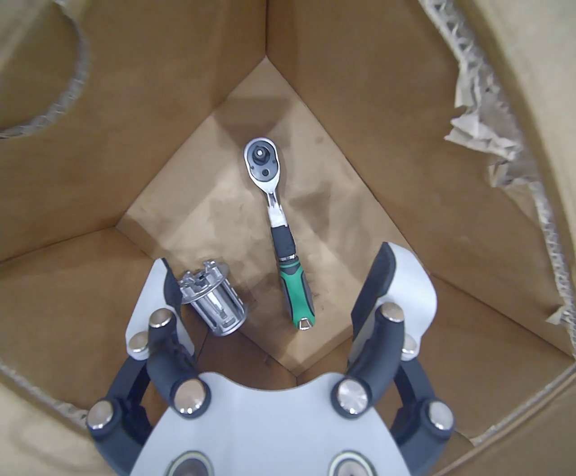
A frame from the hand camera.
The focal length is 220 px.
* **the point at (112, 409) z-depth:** 0.06 m
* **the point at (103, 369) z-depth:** 0.12 m
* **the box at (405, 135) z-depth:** 0.12 m
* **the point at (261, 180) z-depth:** 0.20 m
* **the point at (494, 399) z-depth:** 0.14 m
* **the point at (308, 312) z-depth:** 0.24 m
